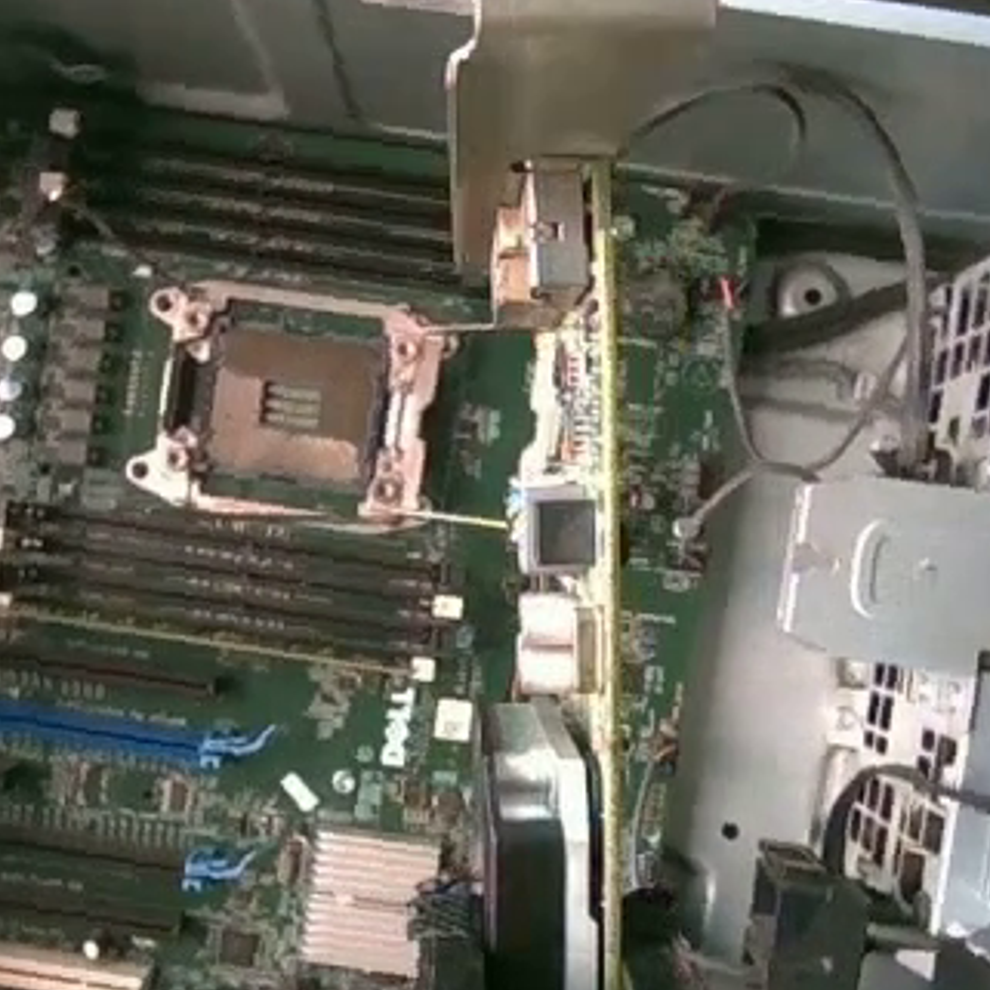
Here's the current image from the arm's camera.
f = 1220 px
how far the CPU socket near <291, 390> from the motherboard near <223, 513>
Give it in cm.
The direct distance between the CPU socket near <291, 390> and the motherboard near <223, 513> works out to 4.7cm.
The CPU socket: how wide (cm)?
Edge to edge, the CPU socket spans 8.6cm.
